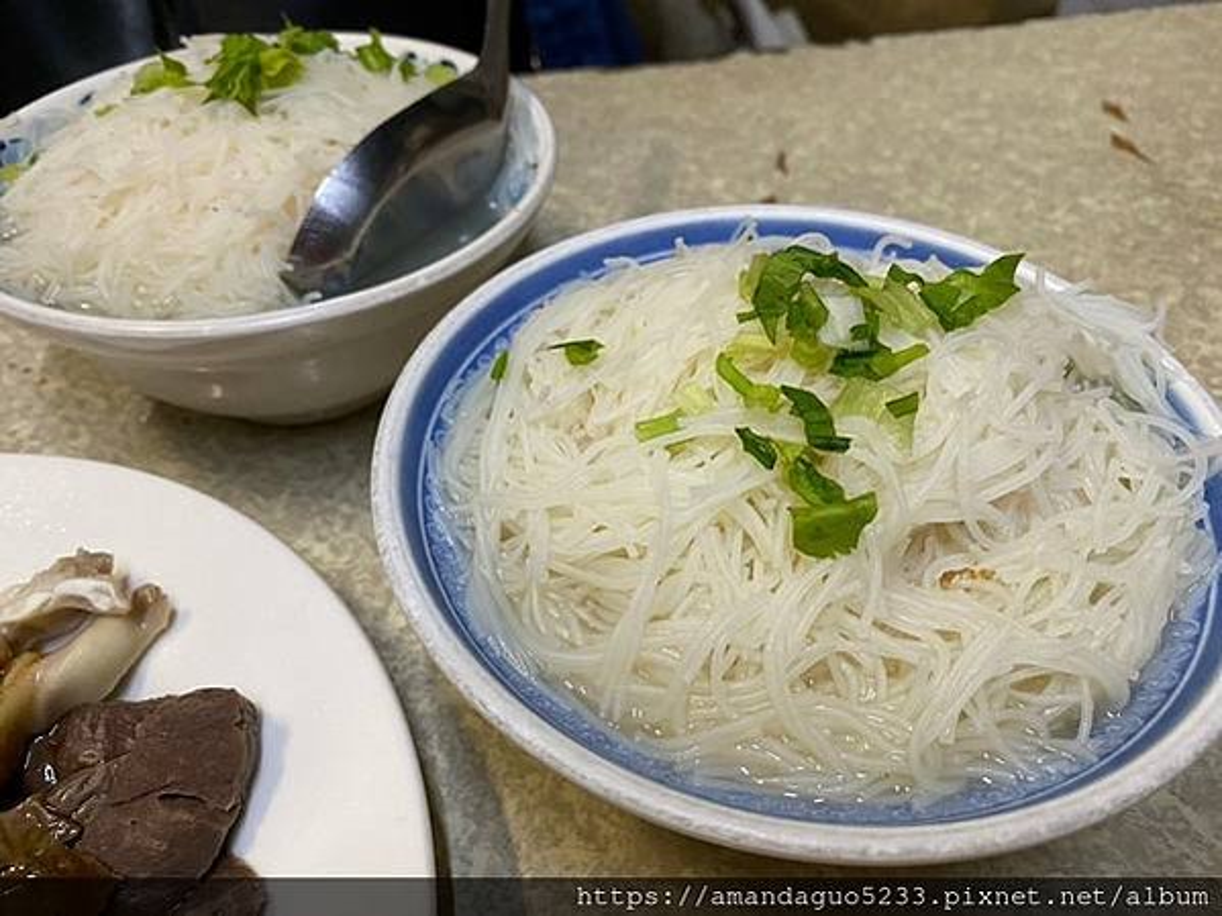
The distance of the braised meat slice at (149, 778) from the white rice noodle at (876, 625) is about 5.1 inches.
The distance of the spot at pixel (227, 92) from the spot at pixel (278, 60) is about 0.7 inches.
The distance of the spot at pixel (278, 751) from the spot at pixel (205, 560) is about 1.9 inches.
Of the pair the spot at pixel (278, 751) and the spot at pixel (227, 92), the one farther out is the spot at pixel (227, 92).
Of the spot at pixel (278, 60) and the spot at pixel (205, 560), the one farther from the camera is the spot at pixel (278, 60).
